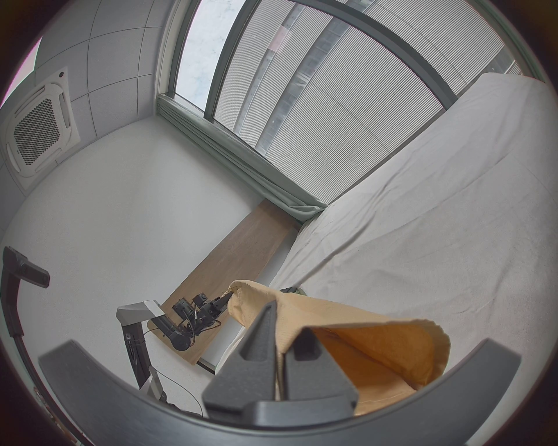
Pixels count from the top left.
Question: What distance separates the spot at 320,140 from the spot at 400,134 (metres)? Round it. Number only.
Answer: 0.60

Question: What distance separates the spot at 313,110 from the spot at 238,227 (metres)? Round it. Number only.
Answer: 1.11

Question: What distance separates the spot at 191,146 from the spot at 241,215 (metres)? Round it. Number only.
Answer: 1.08

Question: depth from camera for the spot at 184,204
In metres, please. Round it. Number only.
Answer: 1.18

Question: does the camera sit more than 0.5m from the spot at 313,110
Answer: Yes

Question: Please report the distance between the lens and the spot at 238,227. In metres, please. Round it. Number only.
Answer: 1.25

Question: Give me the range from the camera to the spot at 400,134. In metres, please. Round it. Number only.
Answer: 0.77

